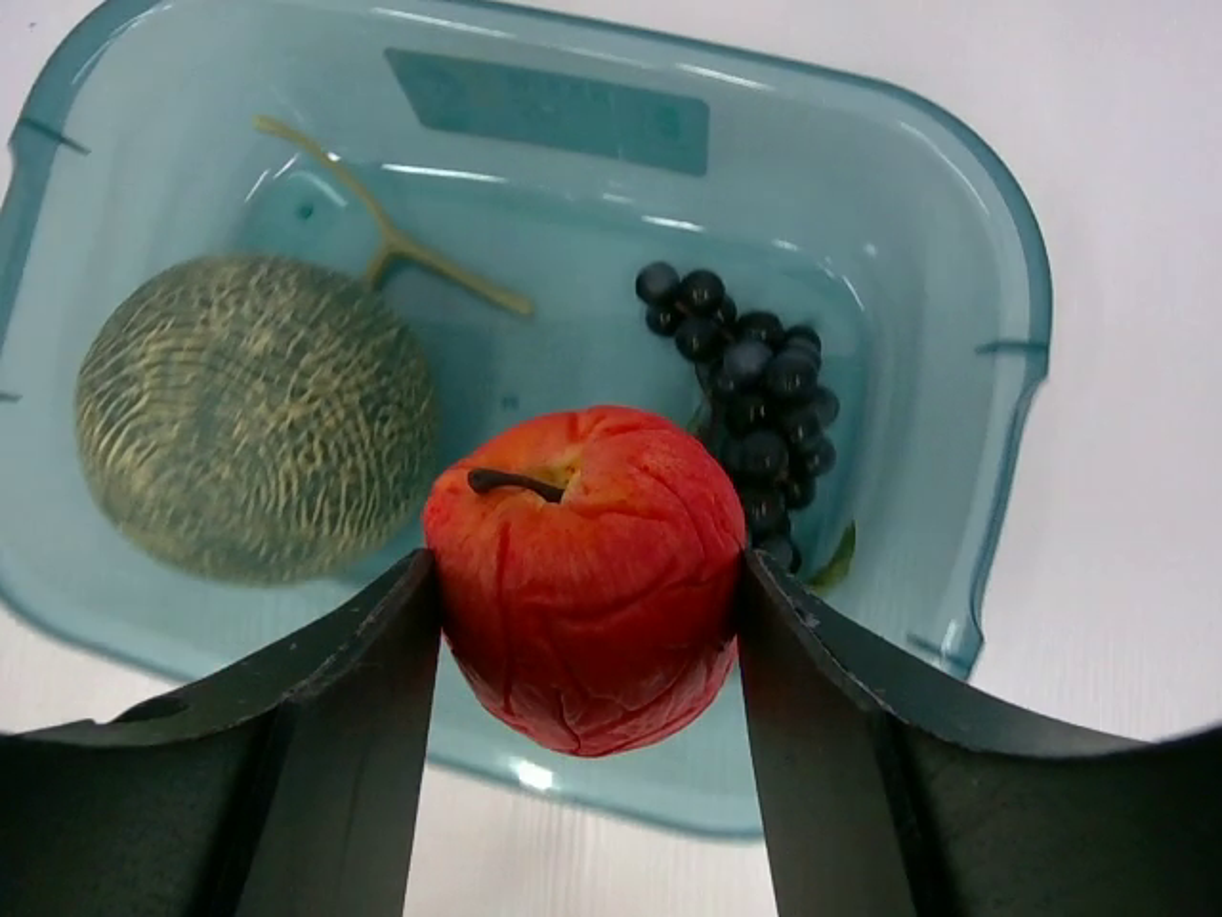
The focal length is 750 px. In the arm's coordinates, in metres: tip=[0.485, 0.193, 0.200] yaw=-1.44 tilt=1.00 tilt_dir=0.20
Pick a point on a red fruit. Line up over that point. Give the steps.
Red fruit: at (587, 600)
Going straight down, the gripper lands at: (592, 566)
Offset right in the picture ≈ 0.002 m
Offset up in the picture ≈ -0.005 m
Picture right, in the arm's axes = (cos(yaw), sin(yaw)) = (cos(-1.44), sin(-1.44)) = (0.130, -0.991)
Picture up, in the arm's axes = (-sin(yaw), cos(yaw)) = (0.991, 0.130)
Move = offset right · picture right + offset up · picture up = 0.002 · (0.130, -0.991) + (-0.005) · (0.991, 0.130) = (-0.005, -0.003) m
Goal = tip + move = (0.485, 0.193) + (-0.005, -0.003) = (0.480, 0.190) m
Length of the move = √((-0.005)² + (-0.003)²) = 0.006 m
Lined up already (within 0.02 m)? 0.006 < 0.02, so yes
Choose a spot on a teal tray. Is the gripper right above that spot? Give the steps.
Teal tray: at (558, 151)
Going straight down, the gripper lands at: (592, 566)
Offset right in the picture ≈ -0.031 m
Offset up in the picture ≈ 0.169 m
Picture right, in the arm's axes = (cos(yaw), sin(yaw)) = (cos(-1.44), sin(-1.44)) = (0.130, -0.991)
Picture up, in the arm's axes = (-sin(yaw), cos(yaw)) = (0.991, 0.130)
Move = offset right · picture right + offset up · picture up = -0.031 · (0.130, -0.991) + 0.169 · (0.991, 0.130) = (0.163, 0.053) m
Goal = tip + move = (0.485, 0.193) + (0.163, 0.053) = (0.648, 0.246) m
Length of the move = √(0.163² + 0.053²) = 0.171 m
Lined up (within 0.02 m)? 0.171 ≥ 0.02, so no
